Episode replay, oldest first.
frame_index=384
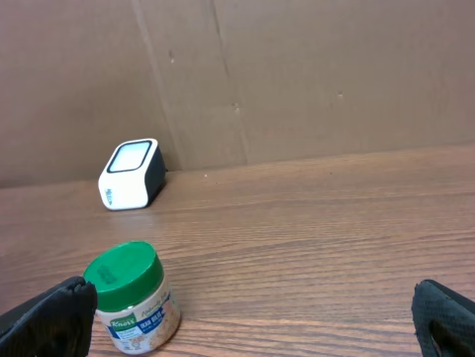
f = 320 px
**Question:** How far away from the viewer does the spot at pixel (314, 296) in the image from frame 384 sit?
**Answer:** about 32.0 centimeters

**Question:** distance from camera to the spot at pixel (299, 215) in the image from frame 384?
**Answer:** about 45.5 centimeters

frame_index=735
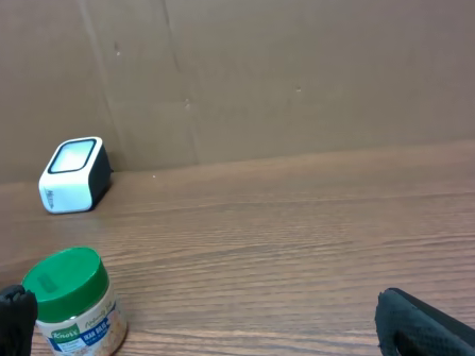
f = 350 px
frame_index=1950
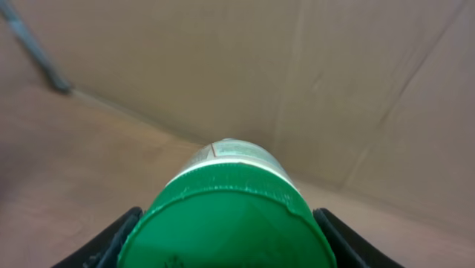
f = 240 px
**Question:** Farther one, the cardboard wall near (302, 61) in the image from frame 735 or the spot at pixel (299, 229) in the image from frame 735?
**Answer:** the cardboard wall near (302, 61) in the image from frame 735

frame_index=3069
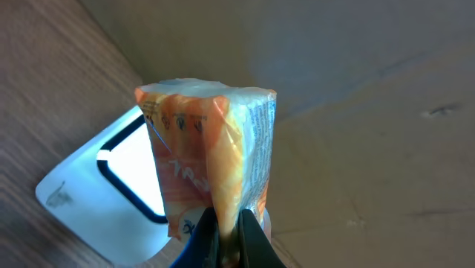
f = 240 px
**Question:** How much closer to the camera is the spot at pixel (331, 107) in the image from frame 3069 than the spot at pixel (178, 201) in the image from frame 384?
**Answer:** 37.0 centimeters

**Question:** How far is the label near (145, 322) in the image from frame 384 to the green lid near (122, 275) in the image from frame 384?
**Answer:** about 4.8 centimeters

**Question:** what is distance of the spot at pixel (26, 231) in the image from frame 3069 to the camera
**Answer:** about 16.8 centimeters

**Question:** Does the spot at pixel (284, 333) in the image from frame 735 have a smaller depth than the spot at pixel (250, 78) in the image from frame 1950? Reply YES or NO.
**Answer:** YES

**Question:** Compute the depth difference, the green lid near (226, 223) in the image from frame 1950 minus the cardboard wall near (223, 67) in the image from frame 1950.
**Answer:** about -30.9 centimeters

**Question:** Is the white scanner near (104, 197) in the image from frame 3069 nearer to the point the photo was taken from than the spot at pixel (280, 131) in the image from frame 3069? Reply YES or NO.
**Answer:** YES

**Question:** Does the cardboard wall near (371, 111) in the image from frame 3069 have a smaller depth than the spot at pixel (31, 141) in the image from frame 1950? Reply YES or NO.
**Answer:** YES

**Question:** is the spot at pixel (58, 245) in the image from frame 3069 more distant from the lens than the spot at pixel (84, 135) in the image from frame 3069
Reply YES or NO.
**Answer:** NO

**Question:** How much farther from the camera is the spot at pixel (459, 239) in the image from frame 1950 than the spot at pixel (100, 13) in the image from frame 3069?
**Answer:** 13.0 centimeters

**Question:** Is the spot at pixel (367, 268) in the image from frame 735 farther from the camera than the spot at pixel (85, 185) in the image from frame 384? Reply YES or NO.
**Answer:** NO

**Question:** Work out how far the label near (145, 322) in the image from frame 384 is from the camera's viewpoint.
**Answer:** about 28.8 centimeters

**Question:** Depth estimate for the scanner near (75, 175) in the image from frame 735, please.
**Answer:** about 53.4 centimeters

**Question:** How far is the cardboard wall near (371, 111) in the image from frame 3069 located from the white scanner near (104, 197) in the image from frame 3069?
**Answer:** about 20.6 centimeters

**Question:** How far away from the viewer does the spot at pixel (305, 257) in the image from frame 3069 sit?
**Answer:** about 33.3 centimeters

